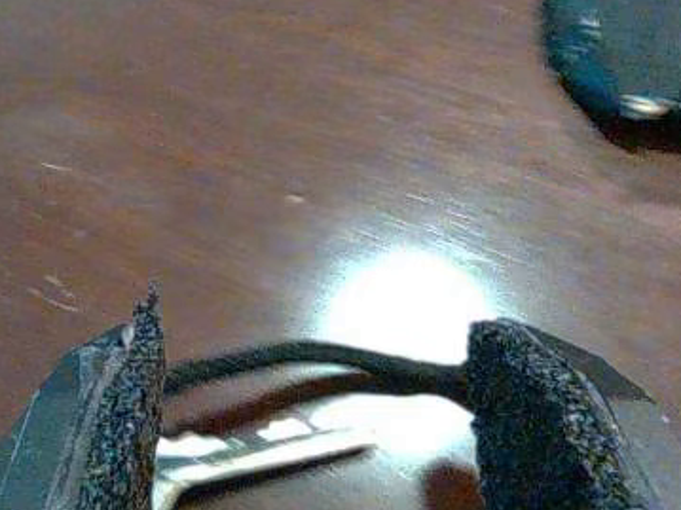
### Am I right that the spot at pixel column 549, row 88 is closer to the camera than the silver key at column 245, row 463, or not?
No.

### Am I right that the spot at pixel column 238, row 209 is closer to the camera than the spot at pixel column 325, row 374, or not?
No.

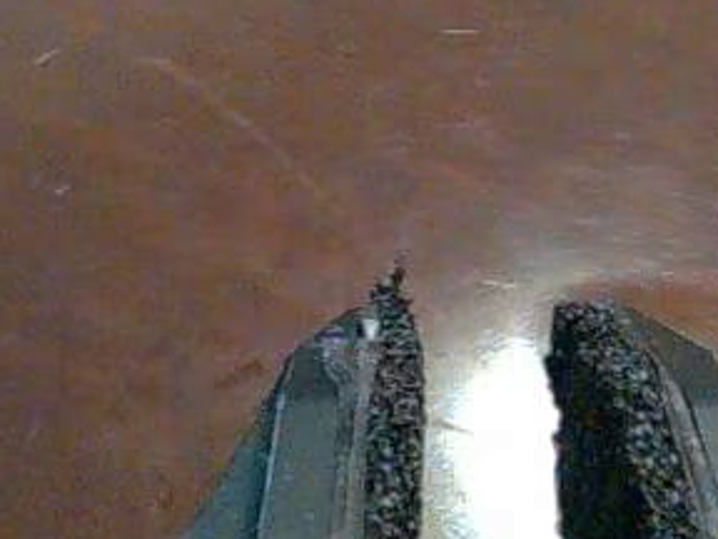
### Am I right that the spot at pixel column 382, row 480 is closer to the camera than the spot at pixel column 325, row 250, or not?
Yes.

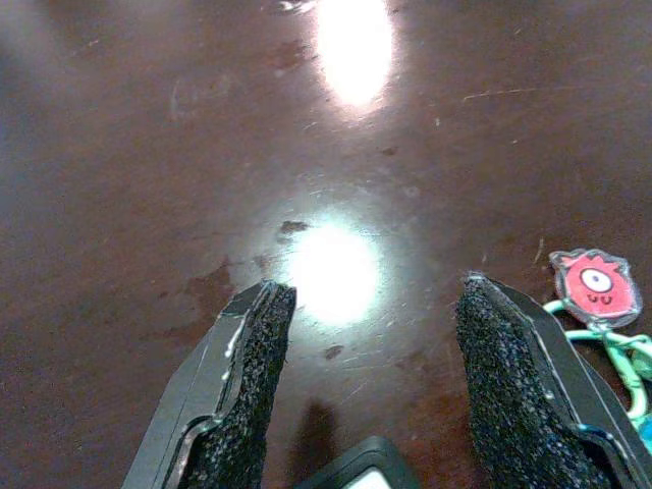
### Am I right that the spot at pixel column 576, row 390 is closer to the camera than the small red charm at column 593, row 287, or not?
Yes.

